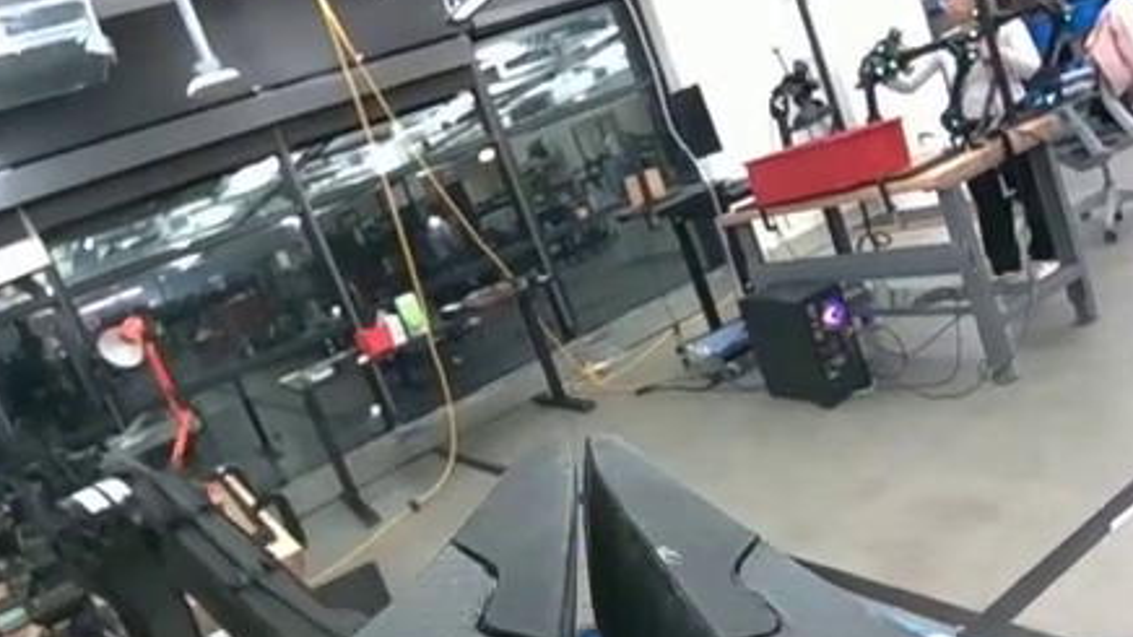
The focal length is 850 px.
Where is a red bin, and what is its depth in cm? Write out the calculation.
Position in the image: (840, 162)
Edges: (753, 186), (906, 145)
Span in pixels = √((906 - 753)² + (186 - 145)²) = 158 px
Physical span ≈ 68.3 cm
Distance from the camera = focal length · physical span / span in pixels = 850 · 68.3 / 158 = 367.4 cm
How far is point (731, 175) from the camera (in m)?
4.488
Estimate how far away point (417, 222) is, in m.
5.322
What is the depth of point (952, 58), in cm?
351.7
